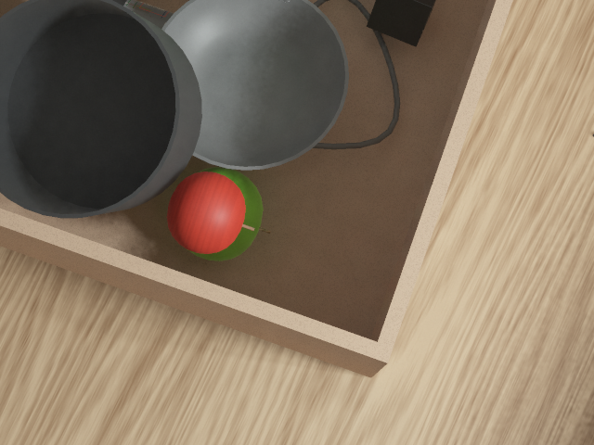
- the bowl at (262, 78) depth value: 121cm.
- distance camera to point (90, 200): 116cm.
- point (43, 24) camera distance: 114cm.
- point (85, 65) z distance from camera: 116cm.
